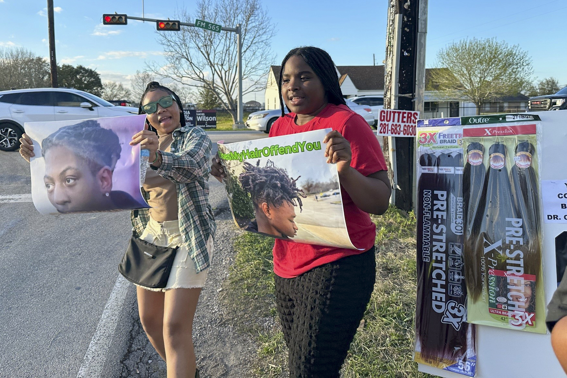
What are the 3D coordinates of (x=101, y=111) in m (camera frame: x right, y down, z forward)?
(-5.31, -2.26, 12.41)

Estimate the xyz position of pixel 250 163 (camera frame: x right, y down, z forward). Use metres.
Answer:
(-0.15, -0.12, 1.98)

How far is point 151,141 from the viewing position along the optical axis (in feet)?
6.91

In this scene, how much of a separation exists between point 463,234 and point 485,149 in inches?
15.8

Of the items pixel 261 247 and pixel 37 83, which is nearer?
pixel 261 247

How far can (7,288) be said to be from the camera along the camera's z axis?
4199mm

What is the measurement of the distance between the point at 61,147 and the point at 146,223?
63 cm

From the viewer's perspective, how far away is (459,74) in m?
39.2

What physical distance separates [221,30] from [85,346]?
20.1m

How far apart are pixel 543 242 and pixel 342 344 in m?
0.95

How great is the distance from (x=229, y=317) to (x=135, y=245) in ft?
4.39

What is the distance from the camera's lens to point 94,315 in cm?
367

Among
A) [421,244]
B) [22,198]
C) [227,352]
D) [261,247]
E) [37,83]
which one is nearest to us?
[421,244]

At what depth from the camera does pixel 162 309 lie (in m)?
2.56

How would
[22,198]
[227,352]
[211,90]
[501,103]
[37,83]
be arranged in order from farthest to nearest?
[501,103] → [37,83] → [211,90] → [22,198] → [227,352]

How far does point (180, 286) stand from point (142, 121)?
0.91m

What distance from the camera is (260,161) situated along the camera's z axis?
1.92 m

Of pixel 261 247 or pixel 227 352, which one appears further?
pixel 261 247

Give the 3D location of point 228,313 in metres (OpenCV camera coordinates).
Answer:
(-0.47, 1.07, 3.65)

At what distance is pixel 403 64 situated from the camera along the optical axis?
5.41 meters

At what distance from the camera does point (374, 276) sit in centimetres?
196

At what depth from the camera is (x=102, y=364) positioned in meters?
2.97

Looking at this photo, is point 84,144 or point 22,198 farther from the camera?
point 22,198
